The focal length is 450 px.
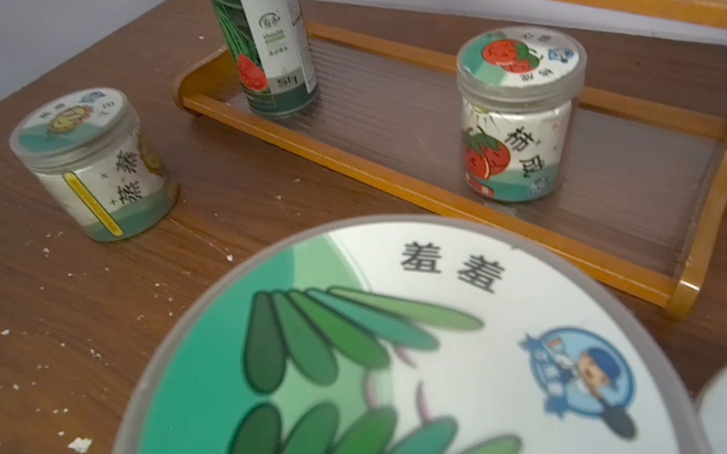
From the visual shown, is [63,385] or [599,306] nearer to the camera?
[599,306]

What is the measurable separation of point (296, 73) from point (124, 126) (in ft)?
0.514

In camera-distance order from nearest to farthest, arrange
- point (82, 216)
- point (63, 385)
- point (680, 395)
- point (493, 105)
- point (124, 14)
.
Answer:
1. point (680, 395)
2. point (493, 105)
3. point (63, 385)
4. point (82, 216)
5. point (124, 14)

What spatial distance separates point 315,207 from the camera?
1.270 feet

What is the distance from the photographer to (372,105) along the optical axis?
463 mm

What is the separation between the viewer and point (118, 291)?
35.7 centimetres

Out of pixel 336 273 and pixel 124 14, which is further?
pixel 124 14

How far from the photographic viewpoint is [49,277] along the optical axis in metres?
0.379

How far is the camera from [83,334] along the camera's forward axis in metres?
0.335

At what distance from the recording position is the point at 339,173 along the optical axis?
389mm

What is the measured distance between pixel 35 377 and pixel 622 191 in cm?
44.0

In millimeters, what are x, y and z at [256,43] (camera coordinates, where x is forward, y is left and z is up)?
(401, 91, 150)

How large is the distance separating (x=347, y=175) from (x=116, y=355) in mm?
211

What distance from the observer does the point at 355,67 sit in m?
0.508

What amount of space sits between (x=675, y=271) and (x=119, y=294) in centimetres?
39.9

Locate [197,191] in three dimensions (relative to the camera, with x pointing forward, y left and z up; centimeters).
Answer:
(42.5, 15.1, 3.0)

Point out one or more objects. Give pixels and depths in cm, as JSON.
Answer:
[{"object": "sunflower jar", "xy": [94, 164], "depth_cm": 34.6}]

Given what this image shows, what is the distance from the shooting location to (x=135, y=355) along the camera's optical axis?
0.315 metres
